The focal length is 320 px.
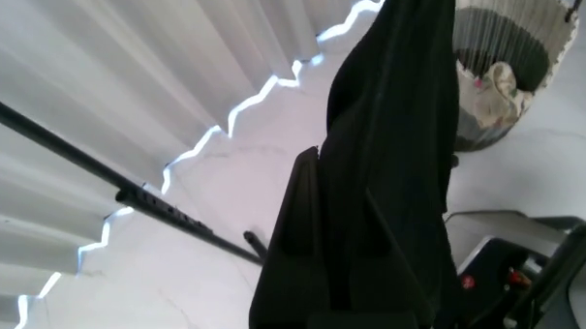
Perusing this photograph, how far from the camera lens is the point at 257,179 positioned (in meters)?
1.340

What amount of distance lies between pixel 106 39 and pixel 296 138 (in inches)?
30.29

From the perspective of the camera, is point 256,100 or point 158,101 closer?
point 158,101

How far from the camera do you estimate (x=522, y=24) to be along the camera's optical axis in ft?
2.995

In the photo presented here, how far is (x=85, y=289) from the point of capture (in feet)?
4.339

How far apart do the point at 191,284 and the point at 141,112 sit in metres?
0.690

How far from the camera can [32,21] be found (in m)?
0.829

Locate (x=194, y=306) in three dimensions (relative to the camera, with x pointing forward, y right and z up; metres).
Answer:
(1.161, -0.364, -0.524)

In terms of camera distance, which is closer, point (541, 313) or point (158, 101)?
point (541, 313)

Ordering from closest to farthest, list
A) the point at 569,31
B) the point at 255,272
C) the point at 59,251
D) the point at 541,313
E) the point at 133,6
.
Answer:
1. the point at 541,313
2. the point at 569,31
3. the point at 133,6
4. the point at 255,272
5. the point at 59,251

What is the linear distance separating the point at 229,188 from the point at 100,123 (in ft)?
1.761

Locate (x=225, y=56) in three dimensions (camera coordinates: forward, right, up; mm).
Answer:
(1334, -285, 455)

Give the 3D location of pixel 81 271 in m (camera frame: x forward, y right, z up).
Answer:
(1.371, -0.922, -0.468)

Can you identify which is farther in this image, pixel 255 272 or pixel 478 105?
pixel 255 272

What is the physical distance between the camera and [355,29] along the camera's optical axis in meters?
1.569

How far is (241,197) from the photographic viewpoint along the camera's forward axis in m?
1.319

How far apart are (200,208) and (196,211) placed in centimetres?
2.4

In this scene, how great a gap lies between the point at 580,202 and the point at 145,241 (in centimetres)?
157.6

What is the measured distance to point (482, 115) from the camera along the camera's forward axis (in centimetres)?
79.4

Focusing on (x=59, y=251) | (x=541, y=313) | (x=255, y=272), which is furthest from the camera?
(x=59, y=251)

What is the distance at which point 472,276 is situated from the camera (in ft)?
2.441

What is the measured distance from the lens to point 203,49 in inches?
49.21

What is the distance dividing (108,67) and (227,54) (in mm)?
463
